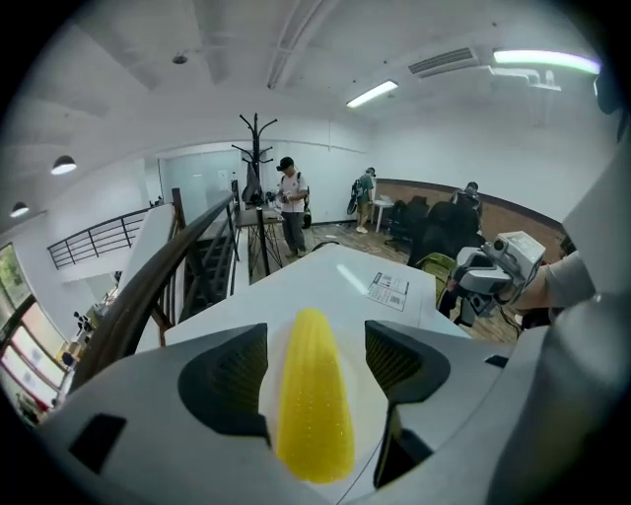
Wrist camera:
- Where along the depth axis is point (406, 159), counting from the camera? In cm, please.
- approx. 287.6 cm
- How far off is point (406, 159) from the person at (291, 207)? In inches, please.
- approx. 119.1 in
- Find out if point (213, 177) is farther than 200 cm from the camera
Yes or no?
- yes
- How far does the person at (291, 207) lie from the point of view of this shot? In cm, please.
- approx. 211.8 cm
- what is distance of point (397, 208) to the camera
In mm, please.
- approx. 3342 mm
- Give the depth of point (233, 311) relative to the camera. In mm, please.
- approx. 200 mm
